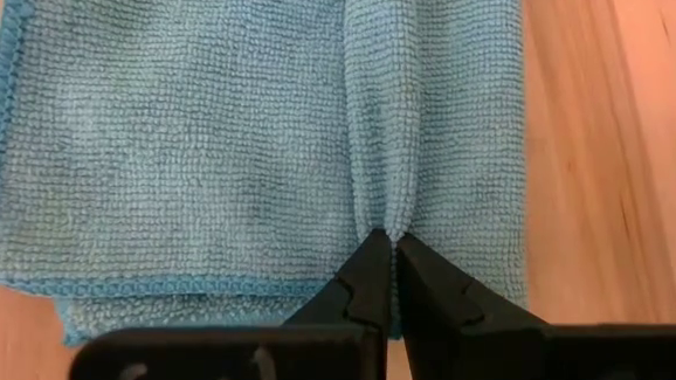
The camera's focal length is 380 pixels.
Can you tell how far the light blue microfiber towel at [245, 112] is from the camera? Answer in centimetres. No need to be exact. 11 centimetres
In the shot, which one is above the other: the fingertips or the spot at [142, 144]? The spot at [142, 144]
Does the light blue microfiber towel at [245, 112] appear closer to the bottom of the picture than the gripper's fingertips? No
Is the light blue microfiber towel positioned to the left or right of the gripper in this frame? Left
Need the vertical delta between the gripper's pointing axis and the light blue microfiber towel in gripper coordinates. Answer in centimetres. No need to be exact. Up by 4 centimetres
